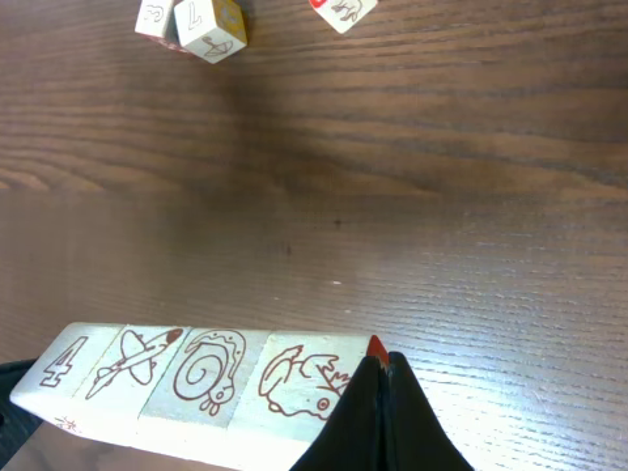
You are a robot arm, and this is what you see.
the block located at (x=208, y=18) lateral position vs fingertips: 9.9 centimetres to the left
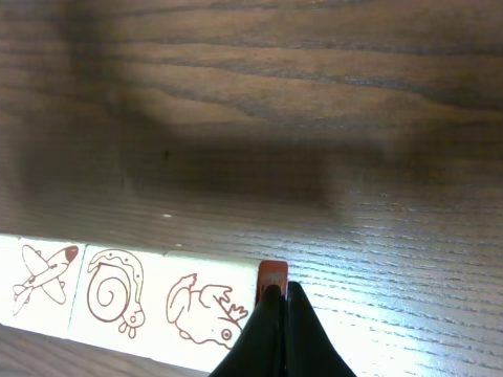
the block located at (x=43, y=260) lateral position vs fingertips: 7.2 centimetres to the left
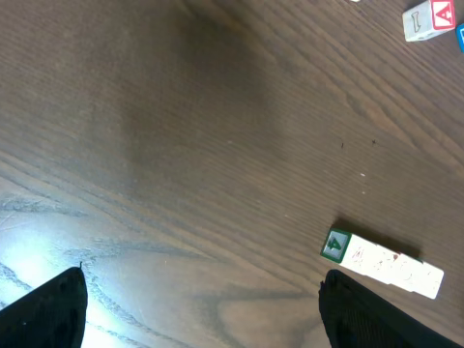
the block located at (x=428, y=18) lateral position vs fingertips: 21.5 centimetres to the right
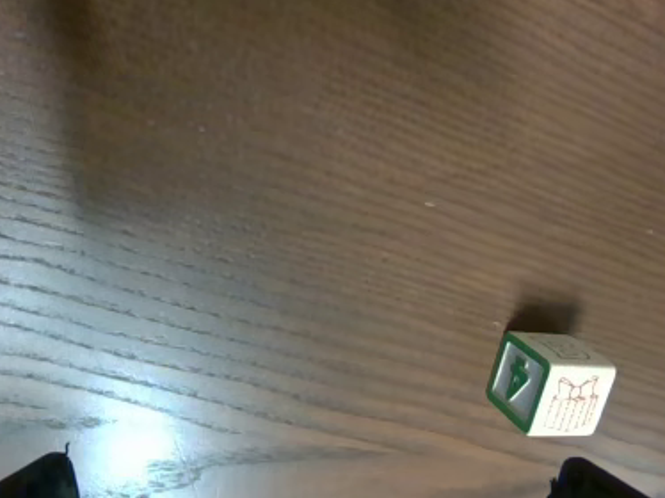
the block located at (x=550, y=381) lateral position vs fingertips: 8.3 centimetres to the right
